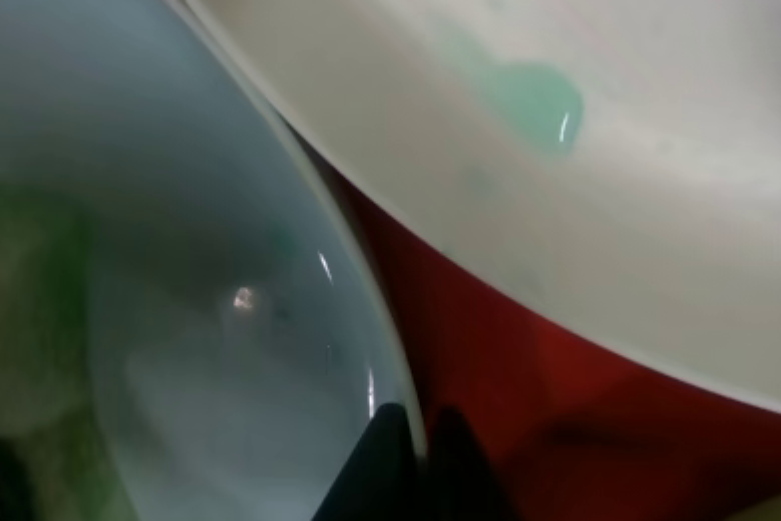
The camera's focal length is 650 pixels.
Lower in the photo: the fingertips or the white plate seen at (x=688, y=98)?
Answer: the fingertips
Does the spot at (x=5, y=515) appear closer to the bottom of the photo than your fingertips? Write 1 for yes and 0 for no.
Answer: 1
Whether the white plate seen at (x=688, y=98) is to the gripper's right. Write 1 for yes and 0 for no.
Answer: 1
